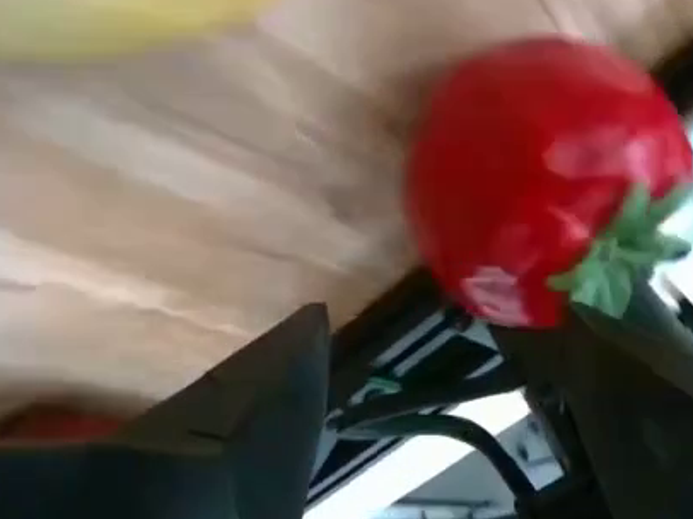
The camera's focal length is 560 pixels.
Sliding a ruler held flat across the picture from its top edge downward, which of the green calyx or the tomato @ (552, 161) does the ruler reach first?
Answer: the tomato
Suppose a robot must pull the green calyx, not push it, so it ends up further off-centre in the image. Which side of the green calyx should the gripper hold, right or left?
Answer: right
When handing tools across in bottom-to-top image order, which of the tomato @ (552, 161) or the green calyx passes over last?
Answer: the tomato
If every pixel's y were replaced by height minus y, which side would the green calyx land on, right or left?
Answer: right
